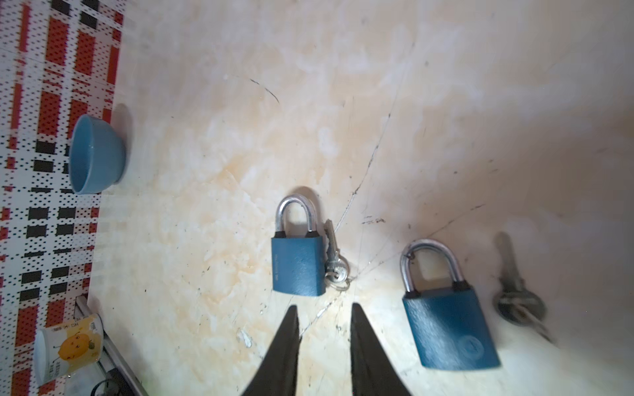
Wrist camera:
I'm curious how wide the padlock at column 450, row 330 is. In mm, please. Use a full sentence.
The padlock at column 450, row 330 is roughly 37 millimeters across.

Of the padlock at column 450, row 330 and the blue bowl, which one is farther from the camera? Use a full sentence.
Depth comparison of the blue bowl and the padlock at column 450, row 330: the farther is the blue bowl.

